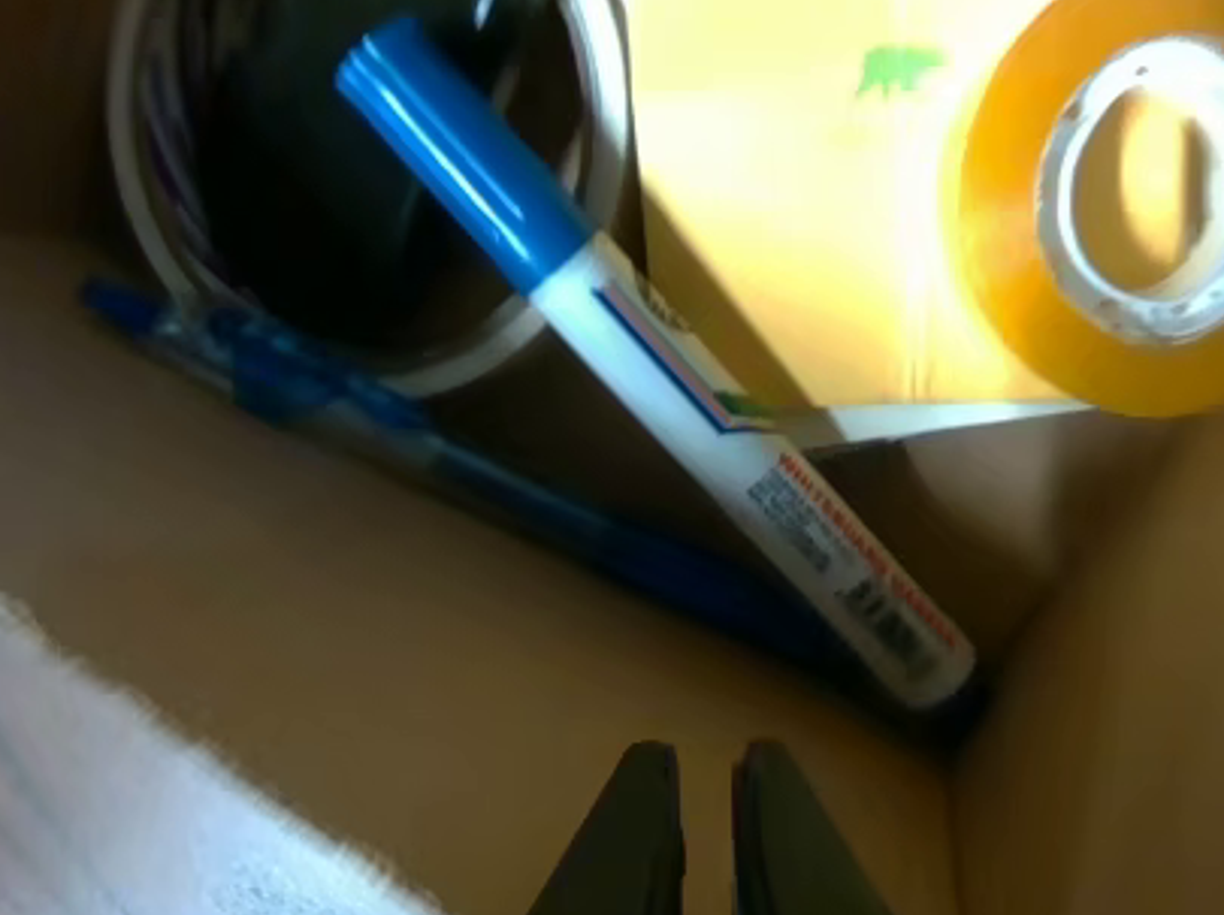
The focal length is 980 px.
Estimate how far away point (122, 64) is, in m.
0.161
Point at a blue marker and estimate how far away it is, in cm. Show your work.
Location: (563, 264)
Opposite edges: (366, 43), (956, 703)
Apparent size = √((956 − 366)² + (703 − 43)²) = 885 px
Physical size ≈ 13.2 cm
Distance = focal length × physical size / apparent size = 980 × 13.2 / 885 = 14.6 cm
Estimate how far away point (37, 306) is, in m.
0.150
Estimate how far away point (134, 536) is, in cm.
11.4
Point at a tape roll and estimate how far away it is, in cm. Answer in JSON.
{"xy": [1192, 28], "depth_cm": 12.2}
